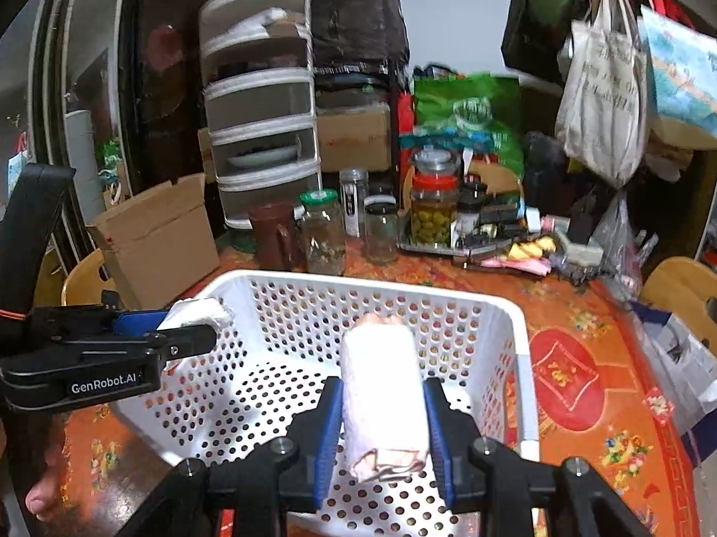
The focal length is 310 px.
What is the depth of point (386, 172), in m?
0.974
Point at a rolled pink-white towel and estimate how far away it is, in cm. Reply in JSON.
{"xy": [380, 387], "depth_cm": 11.2}
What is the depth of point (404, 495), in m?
0.230
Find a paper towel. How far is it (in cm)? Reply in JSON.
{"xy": [200, 311], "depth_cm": 17.4}
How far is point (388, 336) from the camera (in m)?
0.133
